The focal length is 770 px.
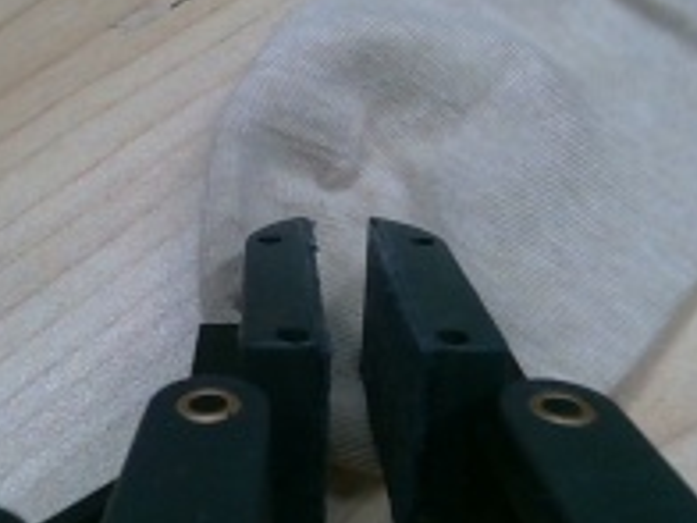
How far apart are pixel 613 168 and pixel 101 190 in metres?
0.080

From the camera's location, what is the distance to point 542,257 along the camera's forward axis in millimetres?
105

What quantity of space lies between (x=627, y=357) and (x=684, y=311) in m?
0.016

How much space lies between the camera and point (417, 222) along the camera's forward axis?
0.108 metres

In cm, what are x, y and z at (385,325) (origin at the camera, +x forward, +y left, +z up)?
(8.5, -0.4, -0.7)

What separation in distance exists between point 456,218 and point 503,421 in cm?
4.3

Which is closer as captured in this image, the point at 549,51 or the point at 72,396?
the point at 72,396

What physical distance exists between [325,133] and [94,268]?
42 mm

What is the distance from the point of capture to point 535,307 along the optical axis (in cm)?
10.2

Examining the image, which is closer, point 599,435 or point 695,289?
point 599,435

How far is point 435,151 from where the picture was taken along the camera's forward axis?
11.4cm

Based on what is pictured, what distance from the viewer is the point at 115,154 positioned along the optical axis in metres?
0.129

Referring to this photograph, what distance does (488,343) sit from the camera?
0.075 m

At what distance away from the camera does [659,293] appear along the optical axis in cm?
10.6

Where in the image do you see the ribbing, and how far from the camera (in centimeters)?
[581, 115], 12.1 centimeters

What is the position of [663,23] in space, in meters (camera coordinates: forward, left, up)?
(0.139, -0.054, 0.041)

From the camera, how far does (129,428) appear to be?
0.108m

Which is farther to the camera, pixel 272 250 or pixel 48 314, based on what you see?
pixel 48 314
